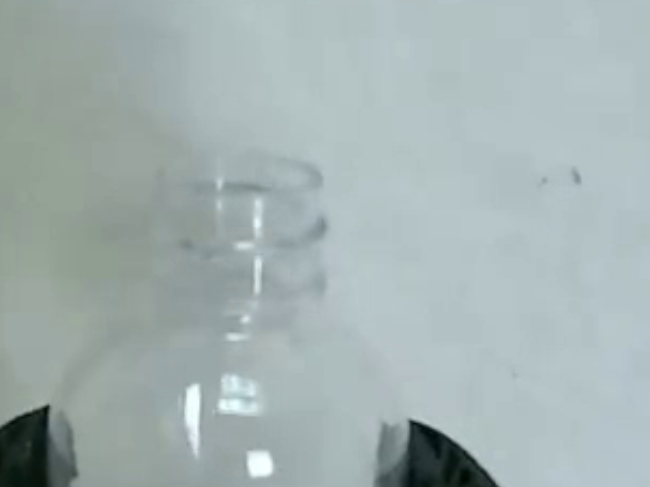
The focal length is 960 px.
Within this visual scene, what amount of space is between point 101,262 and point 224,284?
0.02m

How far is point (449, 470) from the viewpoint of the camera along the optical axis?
0.13 meters

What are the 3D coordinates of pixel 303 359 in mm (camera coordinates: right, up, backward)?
(-3, -18, -147)

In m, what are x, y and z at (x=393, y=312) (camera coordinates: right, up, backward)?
(0.011, -0.011, -0.152)

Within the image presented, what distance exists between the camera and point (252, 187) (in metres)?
0.14

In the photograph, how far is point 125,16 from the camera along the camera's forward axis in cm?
13.7

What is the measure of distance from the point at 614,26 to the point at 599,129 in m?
0.01

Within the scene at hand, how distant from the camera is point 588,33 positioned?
0.14 m

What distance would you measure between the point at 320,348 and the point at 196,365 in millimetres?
19

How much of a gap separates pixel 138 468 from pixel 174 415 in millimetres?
10

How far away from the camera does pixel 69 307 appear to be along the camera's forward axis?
5.92 inches

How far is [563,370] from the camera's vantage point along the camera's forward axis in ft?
0.51

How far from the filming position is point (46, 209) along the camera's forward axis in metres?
0.15

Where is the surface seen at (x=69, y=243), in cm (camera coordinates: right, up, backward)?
(-3.9, 0.0, -14.7)

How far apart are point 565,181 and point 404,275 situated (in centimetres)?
2.7

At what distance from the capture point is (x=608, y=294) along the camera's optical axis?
15.3 cm

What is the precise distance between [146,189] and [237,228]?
0.01 metres

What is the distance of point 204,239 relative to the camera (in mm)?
147
